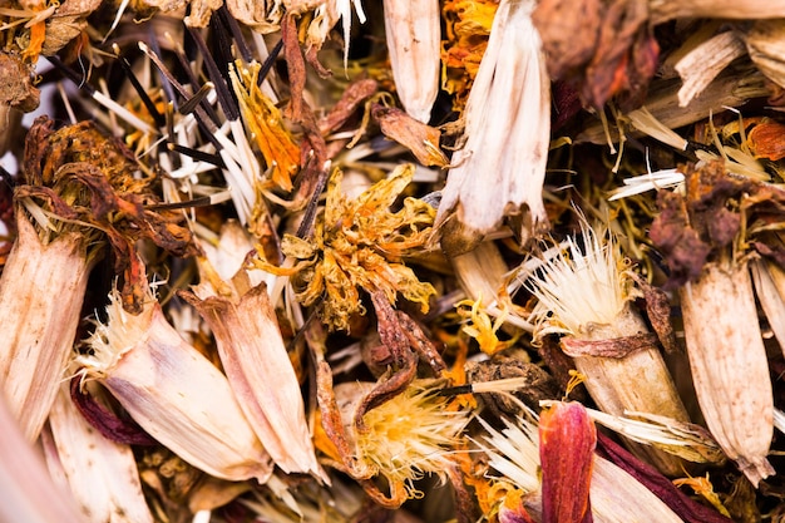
the tan husk fragment near (607, 322) depth (from camera) - 90 mm
dist the point at (602, 329) to the withered blossom near (360, 250) - 17 mm
estimated 3D distance, the tan husk fragment near (607, 322) to the dried husk near (731, 364) - 9 mm
the dried flower bud near (174, 393)–the thin dark seed near (216, 78) distance - 22 mm
